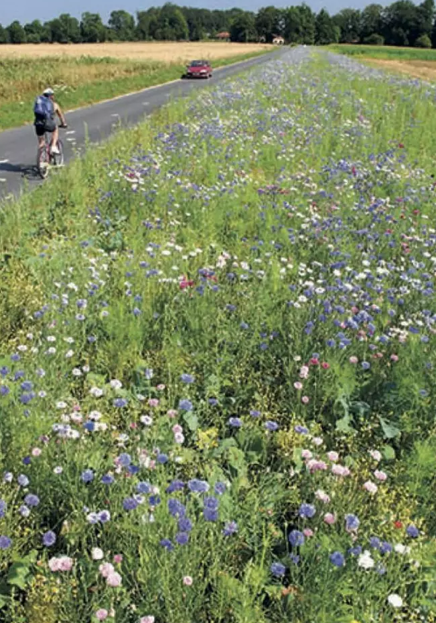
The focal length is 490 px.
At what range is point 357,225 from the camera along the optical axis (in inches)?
252

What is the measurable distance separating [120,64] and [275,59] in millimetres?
16450

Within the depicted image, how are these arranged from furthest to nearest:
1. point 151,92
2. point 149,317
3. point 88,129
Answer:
point 151,92
point 88,129
point 149,317

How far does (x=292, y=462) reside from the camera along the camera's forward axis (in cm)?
317

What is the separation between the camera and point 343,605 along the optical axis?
2.12 m

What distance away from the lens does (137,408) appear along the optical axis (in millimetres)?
3488

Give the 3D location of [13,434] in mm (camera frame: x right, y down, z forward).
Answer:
(-1201, 723, 2865)

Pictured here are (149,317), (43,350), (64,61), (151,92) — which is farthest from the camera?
(64,61)

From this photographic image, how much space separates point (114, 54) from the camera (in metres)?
62.0

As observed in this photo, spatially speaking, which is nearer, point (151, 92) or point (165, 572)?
point (165, 572)

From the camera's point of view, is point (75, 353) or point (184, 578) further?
point (75, 353)

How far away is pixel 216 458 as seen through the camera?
3158mm

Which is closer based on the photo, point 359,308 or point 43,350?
point 43,350

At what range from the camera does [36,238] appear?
6.43 meters

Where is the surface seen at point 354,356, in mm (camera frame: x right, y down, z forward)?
(1023, 337, 3683)

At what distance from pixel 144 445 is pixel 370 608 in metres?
1.37

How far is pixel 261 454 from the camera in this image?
318cm

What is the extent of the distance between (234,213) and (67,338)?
3.82 metres

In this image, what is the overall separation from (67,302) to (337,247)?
9.86ft

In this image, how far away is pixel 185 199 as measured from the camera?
7.21m

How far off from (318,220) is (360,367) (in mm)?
3088

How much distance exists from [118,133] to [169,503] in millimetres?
11550

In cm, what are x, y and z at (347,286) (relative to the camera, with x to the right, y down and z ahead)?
(113, -22, 427)
